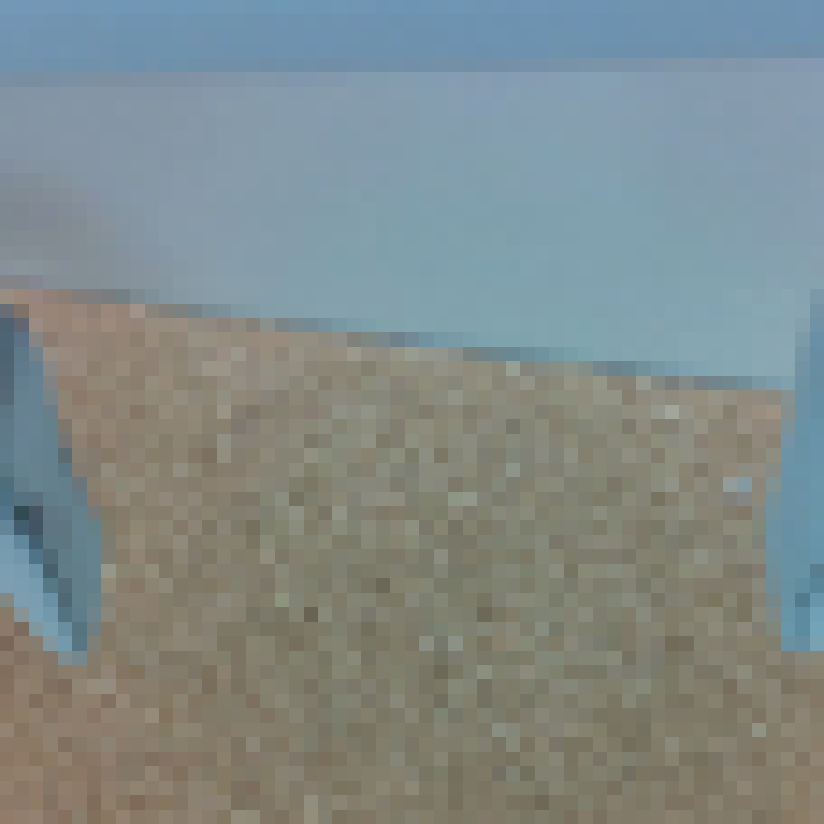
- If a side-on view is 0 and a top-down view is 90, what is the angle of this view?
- about 49°
